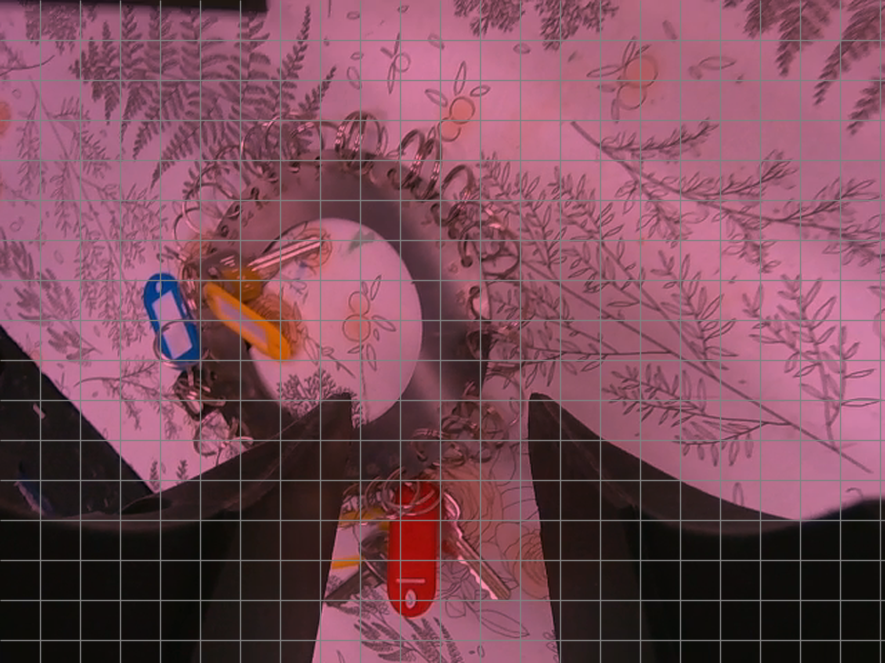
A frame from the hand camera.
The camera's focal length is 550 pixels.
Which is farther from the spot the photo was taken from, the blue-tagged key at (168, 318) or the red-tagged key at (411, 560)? the blue-tagged key
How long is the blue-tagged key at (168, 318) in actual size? 4.7 cm
